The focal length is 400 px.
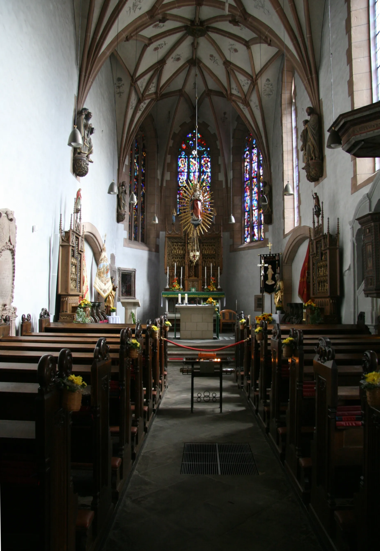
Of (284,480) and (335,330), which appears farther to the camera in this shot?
(335,330)

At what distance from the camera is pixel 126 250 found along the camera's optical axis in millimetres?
15961

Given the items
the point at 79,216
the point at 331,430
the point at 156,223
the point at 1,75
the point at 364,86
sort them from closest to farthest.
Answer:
the point at 331,430
the point at 1,75
the point at 364,86
the point at 79,216
the point at 156,223

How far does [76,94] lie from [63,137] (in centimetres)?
168

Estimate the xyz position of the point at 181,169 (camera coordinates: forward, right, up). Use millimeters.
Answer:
(18766, -396, 5013)

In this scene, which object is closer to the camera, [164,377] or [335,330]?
[335,330]

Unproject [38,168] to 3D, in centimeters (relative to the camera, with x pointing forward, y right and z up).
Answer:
(769, -291, 207)

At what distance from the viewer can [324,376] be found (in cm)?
303

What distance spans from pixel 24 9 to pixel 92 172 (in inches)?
202

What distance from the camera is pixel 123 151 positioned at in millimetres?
15078

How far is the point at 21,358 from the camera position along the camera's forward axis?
383 centimetres

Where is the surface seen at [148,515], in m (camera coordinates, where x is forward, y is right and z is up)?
(3.32, -0.34, -2.00)

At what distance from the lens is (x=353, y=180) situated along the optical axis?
8.17 m

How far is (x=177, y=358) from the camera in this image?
35.7ft

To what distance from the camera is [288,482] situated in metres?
3.92

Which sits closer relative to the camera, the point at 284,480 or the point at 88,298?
the point at 284,480

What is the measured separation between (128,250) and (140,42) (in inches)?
290

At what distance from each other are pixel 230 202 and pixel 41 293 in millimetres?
11733

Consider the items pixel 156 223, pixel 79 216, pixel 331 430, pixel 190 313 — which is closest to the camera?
pixel 331 430

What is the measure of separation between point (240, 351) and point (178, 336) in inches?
189

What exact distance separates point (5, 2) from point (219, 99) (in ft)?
41.4

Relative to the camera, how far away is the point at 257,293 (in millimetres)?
15812

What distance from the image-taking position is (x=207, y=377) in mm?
9008
